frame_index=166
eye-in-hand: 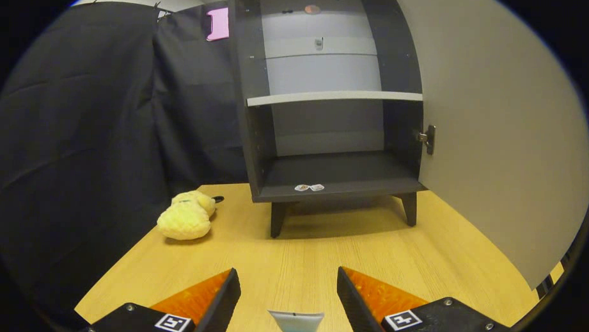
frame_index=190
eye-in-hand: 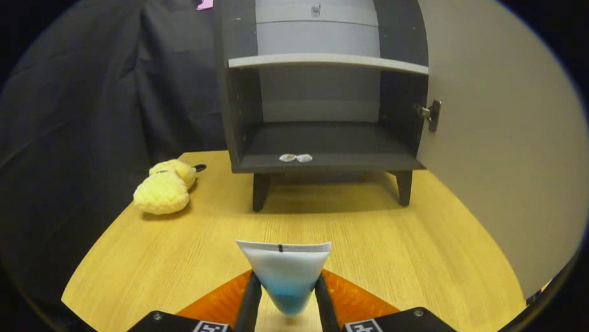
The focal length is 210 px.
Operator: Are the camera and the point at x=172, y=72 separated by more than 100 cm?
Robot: no
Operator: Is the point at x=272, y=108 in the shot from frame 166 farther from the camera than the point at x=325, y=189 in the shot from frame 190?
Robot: yes
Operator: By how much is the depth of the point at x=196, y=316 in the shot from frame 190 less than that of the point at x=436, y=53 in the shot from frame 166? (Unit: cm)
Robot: 16.9 cm
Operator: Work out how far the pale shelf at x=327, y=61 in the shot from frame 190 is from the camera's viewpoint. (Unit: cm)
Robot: about 27.8 cm
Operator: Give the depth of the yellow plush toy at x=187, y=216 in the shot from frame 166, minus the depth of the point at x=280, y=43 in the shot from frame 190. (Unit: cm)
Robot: -7.6 cm
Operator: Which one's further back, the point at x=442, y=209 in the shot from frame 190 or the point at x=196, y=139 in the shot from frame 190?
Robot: the point at x=196, y=139 in the shot from frame 190
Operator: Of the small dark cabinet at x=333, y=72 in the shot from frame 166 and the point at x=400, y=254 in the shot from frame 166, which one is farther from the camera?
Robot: the small dark cabinet at x=333, y=72 in the shot from frame 166
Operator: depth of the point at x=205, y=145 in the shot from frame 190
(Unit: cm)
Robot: about 89.1 cm
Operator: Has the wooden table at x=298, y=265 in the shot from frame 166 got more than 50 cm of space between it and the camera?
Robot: no
